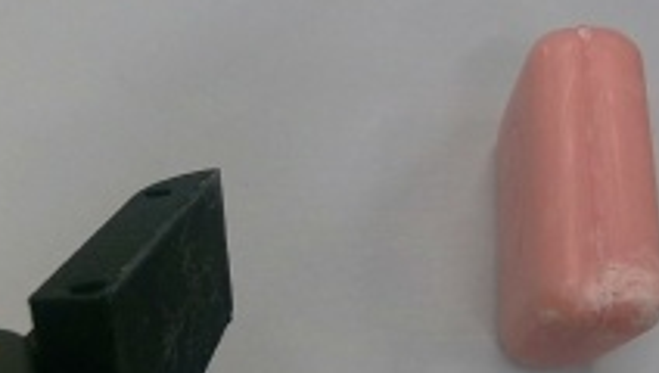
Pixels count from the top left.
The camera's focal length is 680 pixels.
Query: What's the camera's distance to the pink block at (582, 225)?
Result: 14.1 centimetres
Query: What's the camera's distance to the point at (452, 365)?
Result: 18.1 centimetres
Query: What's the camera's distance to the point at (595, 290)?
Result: 13.4 centimetres
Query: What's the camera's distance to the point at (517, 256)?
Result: 16.3 centimetres
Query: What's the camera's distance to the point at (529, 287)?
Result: 14.8 centimetres
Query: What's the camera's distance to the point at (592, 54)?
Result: 15.9 centimetres
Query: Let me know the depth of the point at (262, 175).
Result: 20.9 centimetres
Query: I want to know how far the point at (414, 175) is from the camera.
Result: 20.6 centimetres
